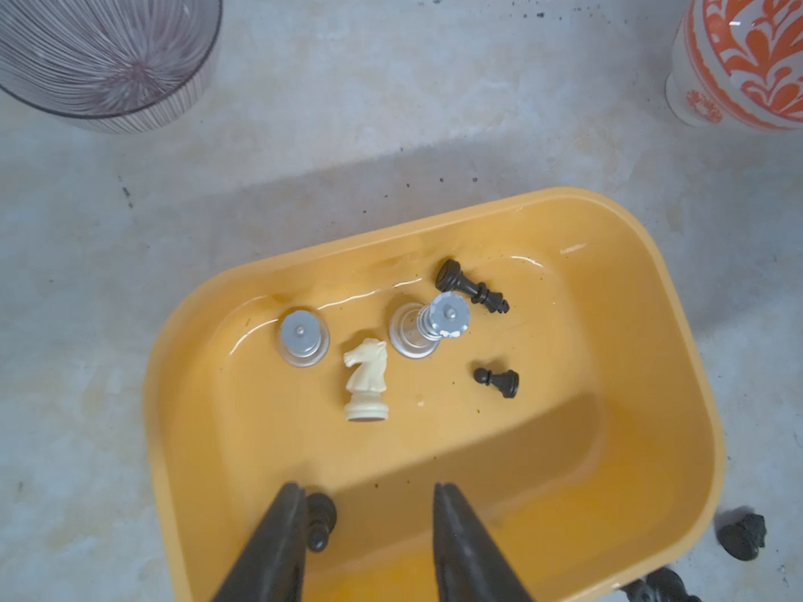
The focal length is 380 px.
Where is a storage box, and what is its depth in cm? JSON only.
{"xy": [650, 332], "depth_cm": 19.5}
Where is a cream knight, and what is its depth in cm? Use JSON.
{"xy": [367, 377], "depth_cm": 20.5}
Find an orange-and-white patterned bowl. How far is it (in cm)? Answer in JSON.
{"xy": [770, 37], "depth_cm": 25.9}
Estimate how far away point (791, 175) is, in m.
0.29
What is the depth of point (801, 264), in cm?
27.5
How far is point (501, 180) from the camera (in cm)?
25.3
